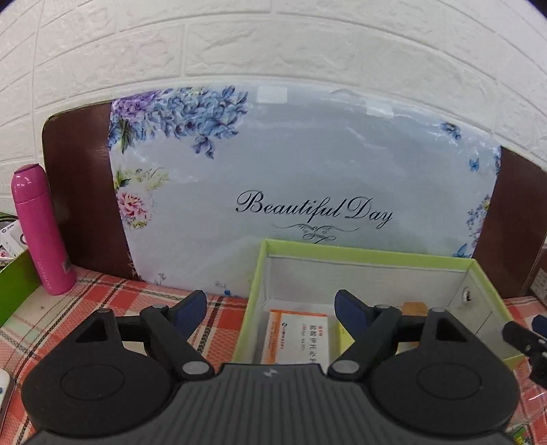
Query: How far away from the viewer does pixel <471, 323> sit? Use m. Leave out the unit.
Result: 0.236
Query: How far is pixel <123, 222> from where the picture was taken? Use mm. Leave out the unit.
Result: 289
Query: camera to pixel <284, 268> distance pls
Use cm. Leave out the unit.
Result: 28.7
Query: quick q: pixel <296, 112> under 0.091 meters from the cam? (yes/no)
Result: No
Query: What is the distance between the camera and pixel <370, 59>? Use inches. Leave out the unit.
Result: 8.1
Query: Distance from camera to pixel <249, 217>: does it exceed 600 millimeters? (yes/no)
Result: No
